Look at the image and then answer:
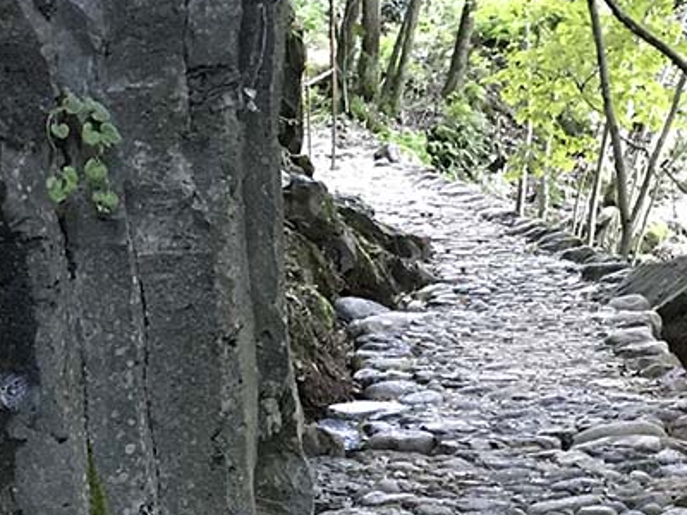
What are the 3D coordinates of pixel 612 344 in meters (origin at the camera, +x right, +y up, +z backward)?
(1.61, -0.52, -8.54)

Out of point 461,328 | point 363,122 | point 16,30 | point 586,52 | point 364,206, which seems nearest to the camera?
point 16,30

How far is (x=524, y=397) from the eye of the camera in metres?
7.49

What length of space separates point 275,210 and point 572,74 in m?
10.1

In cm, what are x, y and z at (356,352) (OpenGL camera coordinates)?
(7, -55, -817)

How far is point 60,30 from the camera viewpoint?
389 cm

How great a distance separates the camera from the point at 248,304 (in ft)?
14.7

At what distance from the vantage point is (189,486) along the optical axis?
4193 mm

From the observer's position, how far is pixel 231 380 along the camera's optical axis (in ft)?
14.0

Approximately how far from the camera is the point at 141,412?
159 inches

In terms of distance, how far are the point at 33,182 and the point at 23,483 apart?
81 centimetres

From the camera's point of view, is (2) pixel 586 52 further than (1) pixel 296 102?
Yes

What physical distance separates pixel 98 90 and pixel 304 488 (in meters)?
1.85

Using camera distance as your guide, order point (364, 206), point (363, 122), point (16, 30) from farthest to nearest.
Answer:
point (363, 122)
point (364, 206)
point (16, 30)

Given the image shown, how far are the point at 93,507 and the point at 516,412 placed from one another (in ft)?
11.8

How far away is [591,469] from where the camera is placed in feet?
20.6

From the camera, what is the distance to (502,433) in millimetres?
6839

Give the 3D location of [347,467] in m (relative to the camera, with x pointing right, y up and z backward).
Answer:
(0.02, -0.94, -6.30)

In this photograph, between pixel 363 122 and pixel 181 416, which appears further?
pixel 363 122

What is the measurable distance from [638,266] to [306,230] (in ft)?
9.22

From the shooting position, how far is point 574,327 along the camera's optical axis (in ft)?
29.9

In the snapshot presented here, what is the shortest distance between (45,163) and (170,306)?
23.1 inches

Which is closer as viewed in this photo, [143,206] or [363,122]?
[143,206]
